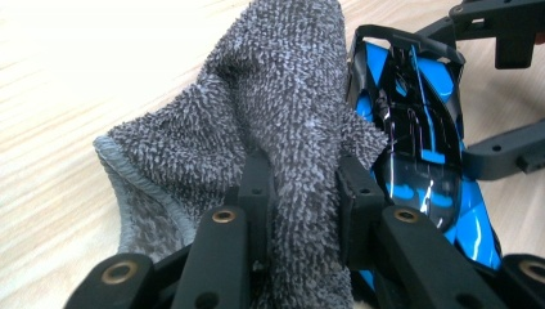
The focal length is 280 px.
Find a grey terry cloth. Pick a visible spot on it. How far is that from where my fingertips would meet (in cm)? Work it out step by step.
Where the fingertips would meet: at (296, 173), depth ≈ 11.4 cm
Grey terry cloth: at (261, 102), depth ≈ 9.3 cm
Ahead = object depth − fingertip depth = 9.3 − 11.4 = -2.1 cm
Right of the fingertips ≈ -1.3 cm
Down from the fingertips ≈ -2.5 cm
Total distance = √(ahead² + right² + down²) = √((-2.1)² + (-1.3)² + (-2.5)²) = 3.5 cm
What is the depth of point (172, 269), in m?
0.067
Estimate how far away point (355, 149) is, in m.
0.101
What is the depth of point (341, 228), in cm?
7.7
